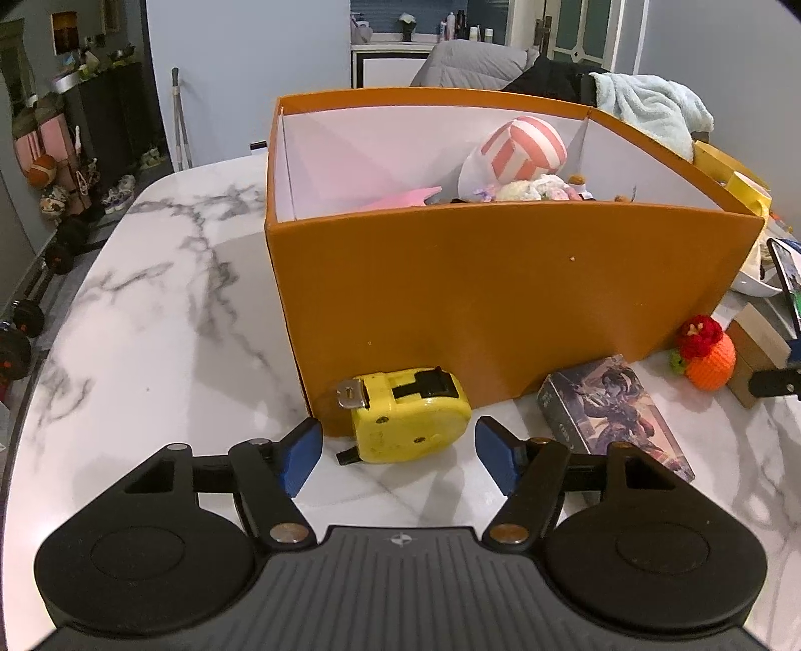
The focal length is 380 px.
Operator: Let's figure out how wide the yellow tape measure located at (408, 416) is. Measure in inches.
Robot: 1.8 in.
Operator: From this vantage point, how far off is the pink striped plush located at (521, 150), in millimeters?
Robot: 219 mm.
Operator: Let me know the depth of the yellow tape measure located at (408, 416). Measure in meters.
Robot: 0.135 m.
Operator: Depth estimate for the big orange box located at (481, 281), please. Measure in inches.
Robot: 4.8 in.
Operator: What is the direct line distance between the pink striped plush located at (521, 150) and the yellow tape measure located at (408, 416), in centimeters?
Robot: 19.0 cm.
